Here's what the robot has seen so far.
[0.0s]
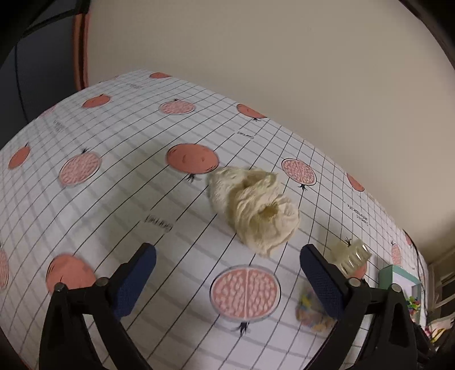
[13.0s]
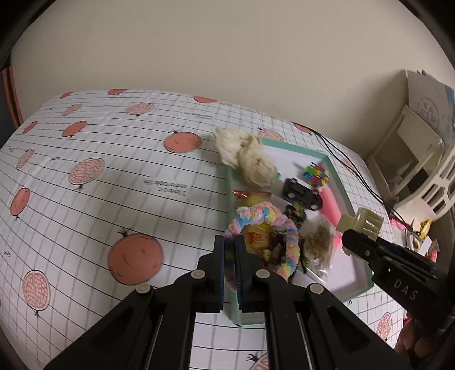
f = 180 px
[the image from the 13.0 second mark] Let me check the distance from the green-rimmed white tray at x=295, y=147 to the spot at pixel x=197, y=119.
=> approx 22.3 cm
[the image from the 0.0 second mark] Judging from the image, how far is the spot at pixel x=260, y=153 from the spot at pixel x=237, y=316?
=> 23.6 cm or so.
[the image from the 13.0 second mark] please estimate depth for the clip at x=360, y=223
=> Roughly 13.2 cm from the viewpoint.
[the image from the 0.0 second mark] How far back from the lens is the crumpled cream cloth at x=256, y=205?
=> Estimated at 16.2 cm.
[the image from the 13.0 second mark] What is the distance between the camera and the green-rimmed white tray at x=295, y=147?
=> Around 33.1 cm.
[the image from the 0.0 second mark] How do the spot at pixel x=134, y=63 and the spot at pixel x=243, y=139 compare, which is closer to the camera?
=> The spot at pixel x=243, y=139, I think.
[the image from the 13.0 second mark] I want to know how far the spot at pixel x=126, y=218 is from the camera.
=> I'd estimate 20.0 cm.
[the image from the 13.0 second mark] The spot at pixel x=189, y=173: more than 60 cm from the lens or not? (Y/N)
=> N
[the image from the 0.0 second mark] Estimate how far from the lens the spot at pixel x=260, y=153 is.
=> Roughly 27.8 cm.
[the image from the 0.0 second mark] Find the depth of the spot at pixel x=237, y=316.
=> 13.5 cm, roughly.
